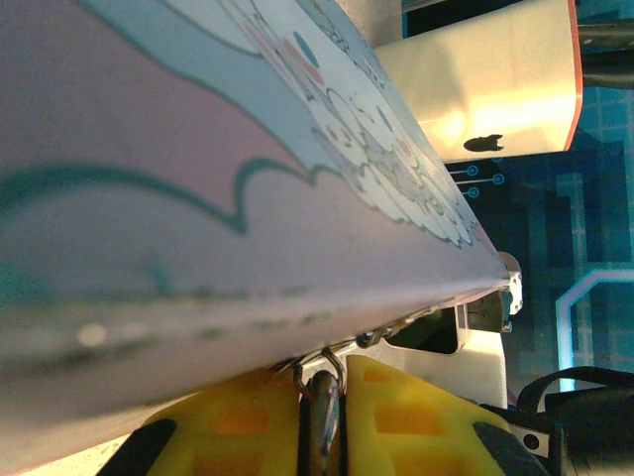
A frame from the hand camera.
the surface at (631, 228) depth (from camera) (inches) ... 21.3
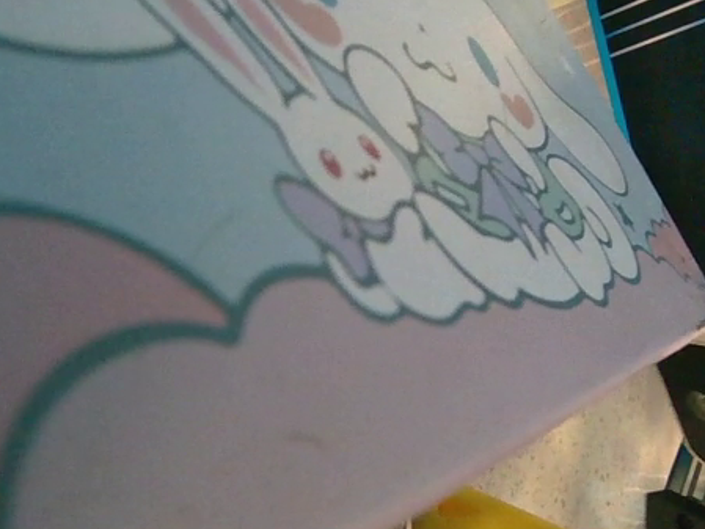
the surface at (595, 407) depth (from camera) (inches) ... 14.1
